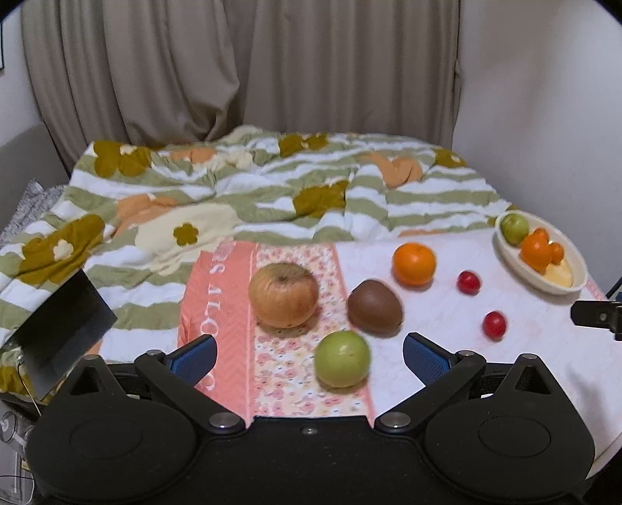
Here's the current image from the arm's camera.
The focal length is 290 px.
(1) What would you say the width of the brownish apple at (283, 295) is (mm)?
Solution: 70
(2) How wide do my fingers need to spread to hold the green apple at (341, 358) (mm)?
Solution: 51
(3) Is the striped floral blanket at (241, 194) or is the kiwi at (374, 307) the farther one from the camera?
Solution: striped floral blanket
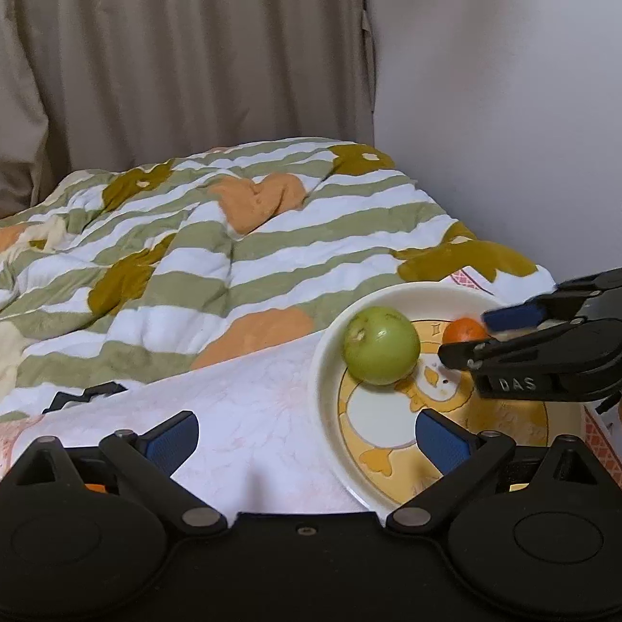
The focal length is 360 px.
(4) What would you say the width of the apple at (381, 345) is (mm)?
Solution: 53
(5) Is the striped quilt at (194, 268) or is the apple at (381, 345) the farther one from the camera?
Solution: striped quilt
